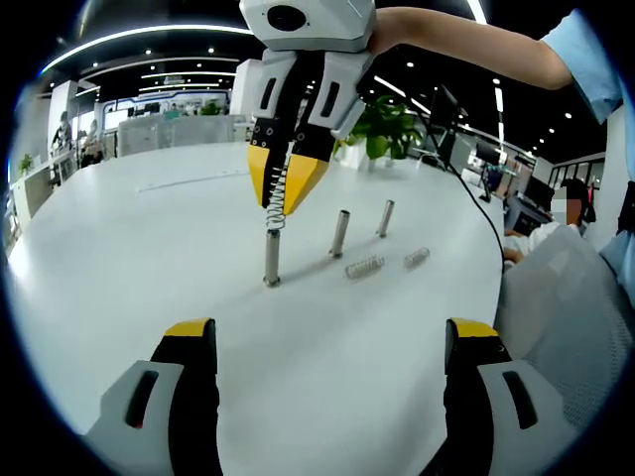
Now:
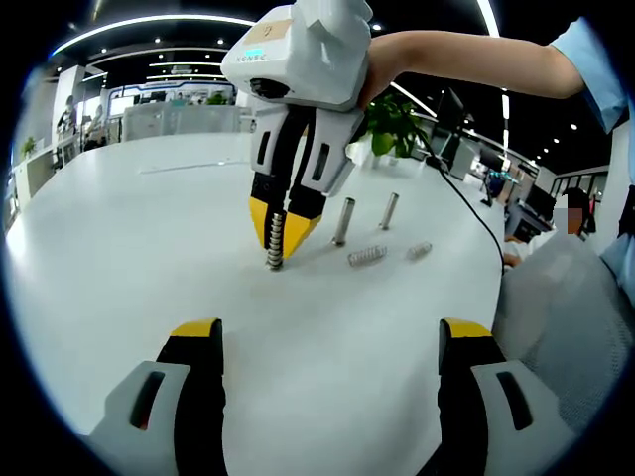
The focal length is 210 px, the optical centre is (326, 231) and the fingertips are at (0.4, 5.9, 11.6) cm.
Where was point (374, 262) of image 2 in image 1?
[372, 273]
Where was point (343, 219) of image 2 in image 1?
[339, 232]
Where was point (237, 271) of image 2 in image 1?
[236, 287]
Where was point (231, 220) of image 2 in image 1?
[230, 236]
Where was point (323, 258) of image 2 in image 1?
[321, 272]
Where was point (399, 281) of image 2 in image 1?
[398, 288]
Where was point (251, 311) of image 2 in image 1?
[251, 327]
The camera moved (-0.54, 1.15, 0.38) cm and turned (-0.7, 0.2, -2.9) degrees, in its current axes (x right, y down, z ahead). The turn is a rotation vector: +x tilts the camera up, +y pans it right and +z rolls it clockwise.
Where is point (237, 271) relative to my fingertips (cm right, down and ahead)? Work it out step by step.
In image 1: (236, 287)
Lens distortion: too large to triangulate
Depth by eye ≈ 18.0 cm
Right of the camera ≈ -8.2 cm
Down from the camera ≈ 3.7 cm
Offset = (right, down, depth) - fingertips = (-8.2, 3.7, 18.0) - (0.4, 5.9, 11.6) = (-8.6, -2.2, 6.4) cm
Would closing now pinch that exact spot? no
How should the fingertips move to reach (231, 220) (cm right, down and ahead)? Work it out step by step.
In image 1: (230, 236)
Lens distortion: small
With the camera's turn undone = (230, 236) rotated by (0.7, -0.2, 2.9) degrees = (229, 229)
Disparity in y = 229 - 220 = 9 px, too small to triangulate
Depth by eye ≈ 24.8 cm
Right of the camera ≈ -12.0 cm
Down from the camera ≈ -1.4 cm
Offset = (right, down, depth) - fingertips = (-12.0, -1.4, 24.8) - (0.4, 5.9, 11.6) = (-12.4, -7.3, 13.2) cm
Would closing now pinch that exact spot? no
